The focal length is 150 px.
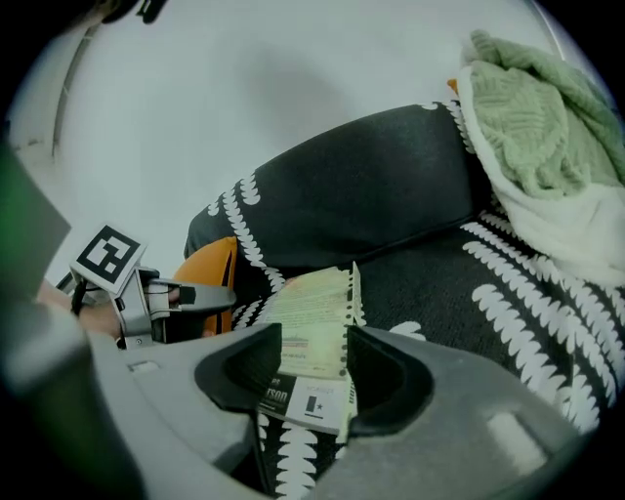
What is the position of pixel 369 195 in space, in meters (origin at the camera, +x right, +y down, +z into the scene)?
(0.113, -0.111, 0.277)

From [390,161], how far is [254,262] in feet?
1.256

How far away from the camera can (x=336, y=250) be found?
1.071 feet

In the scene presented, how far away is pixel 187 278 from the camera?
247 millimetres

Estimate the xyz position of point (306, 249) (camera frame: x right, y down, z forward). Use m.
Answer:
(-0.017, -0.003, 0.332)

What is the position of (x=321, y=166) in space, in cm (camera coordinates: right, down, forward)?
(1.7, -17.3, 27.9)

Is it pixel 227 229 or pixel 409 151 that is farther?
pixel 227 229

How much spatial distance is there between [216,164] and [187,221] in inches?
9.75

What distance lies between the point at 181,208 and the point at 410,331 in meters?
0.689

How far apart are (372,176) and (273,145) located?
24.9 cm

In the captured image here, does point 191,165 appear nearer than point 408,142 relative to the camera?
No

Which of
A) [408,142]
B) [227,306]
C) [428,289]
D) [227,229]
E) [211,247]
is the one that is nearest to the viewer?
[227,306]

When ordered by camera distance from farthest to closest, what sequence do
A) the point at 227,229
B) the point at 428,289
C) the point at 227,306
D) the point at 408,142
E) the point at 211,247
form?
the point at 227,229, the point at 211,247, the point at 408,142, the point at 428,289, the point at 227,306

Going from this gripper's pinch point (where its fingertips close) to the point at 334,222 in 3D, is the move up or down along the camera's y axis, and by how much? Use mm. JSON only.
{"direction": "up", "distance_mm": 113}

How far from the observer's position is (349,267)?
1.017 ft

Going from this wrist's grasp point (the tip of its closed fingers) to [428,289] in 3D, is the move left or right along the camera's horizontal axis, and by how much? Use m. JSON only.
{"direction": "right", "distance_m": 0.174}

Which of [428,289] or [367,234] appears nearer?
[428,289]

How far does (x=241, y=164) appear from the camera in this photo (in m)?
0.341

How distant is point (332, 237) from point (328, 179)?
12.3 centimetres

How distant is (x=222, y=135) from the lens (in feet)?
0.979

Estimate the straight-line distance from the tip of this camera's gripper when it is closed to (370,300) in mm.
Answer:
151

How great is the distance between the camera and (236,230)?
345mm

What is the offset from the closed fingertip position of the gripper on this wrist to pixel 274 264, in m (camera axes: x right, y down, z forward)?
(-0.088, -0.020, 0.249)

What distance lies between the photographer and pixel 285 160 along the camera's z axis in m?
0.292

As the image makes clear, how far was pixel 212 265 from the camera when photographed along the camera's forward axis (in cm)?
27.7

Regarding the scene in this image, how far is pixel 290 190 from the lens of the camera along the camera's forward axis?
0.983 ft

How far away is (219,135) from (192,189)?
0.193 metres
